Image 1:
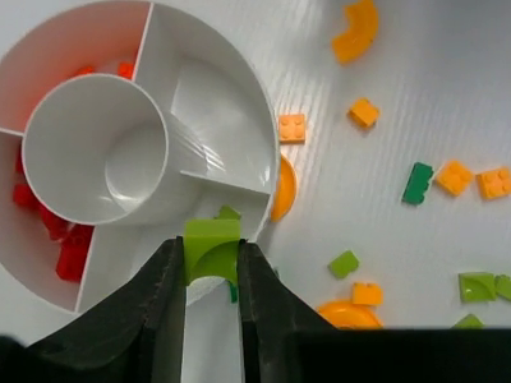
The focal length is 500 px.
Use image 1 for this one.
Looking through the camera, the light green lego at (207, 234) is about 15 cm away.
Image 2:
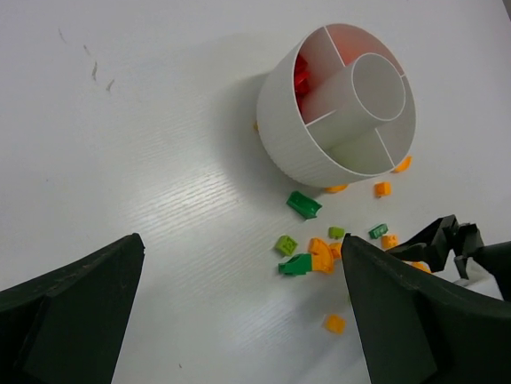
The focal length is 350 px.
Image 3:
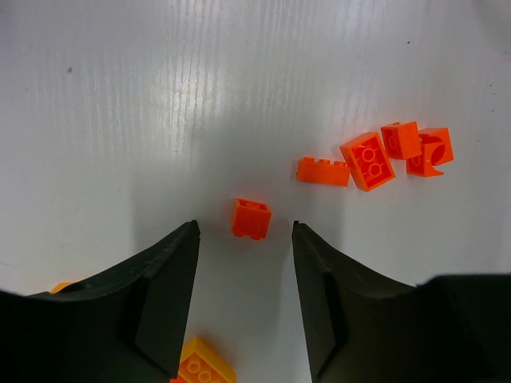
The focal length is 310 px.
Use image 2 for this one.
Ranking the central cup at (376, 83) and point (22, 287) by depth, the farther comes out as the central cup at (376, 83).
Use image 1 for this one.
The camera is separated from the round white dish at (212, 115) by 30 cm.
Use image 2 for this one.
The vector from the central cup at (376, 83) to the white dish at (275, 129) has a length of 11 cm.
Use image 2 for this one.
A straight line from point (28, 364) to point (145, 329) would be 24 cm long.
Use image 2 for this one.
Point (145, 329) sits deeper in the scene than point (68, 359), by 20 cm.
